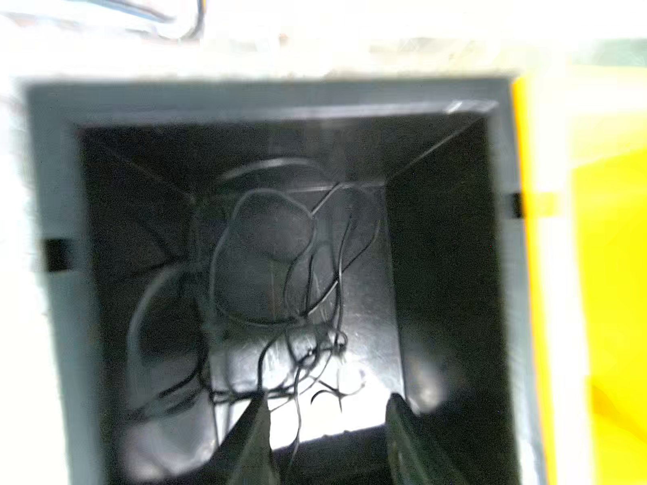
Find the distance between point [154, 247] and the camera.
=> 0.090 metres
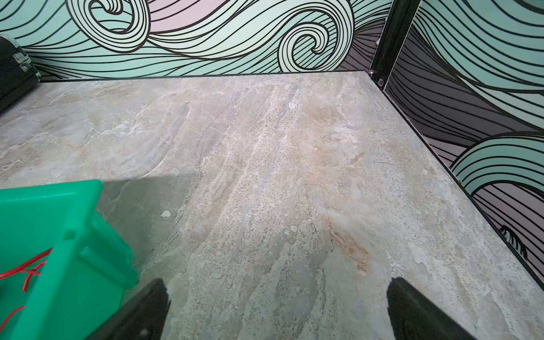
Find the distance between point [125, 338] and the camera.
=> 0.067 metres
